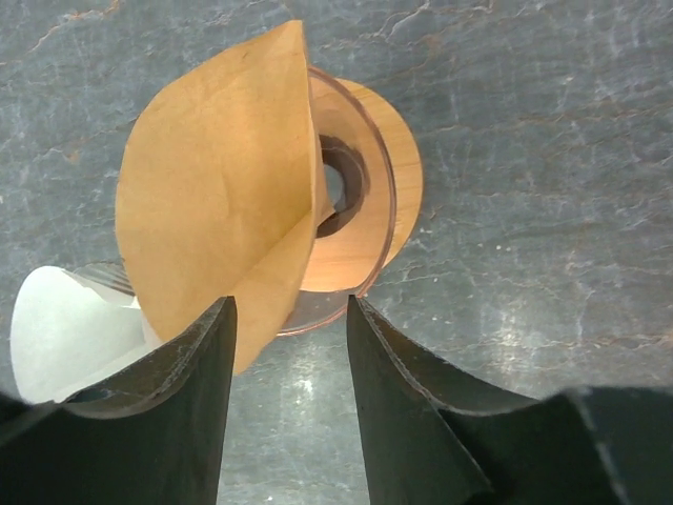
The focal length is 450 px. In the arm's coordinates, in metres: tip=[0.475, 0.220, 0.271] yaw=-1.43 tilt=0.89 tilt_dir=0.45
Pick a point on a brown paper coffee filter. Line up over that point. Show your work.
Brown paper coffee filter: at (219, 213)
Where the gripper would land: (360, 274)
Gap right in the image ≈ -0.026 m
Gap up in the image ≈ 0.032 m
Image right, in the arm's axes = (cos(yaw), sin(yaw)) = (cos(-1.43), sin(-1.43)) = (0.140, -0.990)
Image up, in the arm's axes = (-sin(yaw), cos(yaw)) = (0.990, 0.140)
Move = gap right × image right + gap up × image up = -0.026 × (0.140, -0.990) + 0.032 × (0.990, 0.140) = (0.028, 0.030) m
Target = tip + move = (0.475, 0.220) + (0.028, 0.030) = (0.503, 0.250) m
Length of the move = √(0.028² + 0.030²) = 0.041 m
Lined up before the move (within 0.02 m)? 0.041 ≥ 0.02, so no
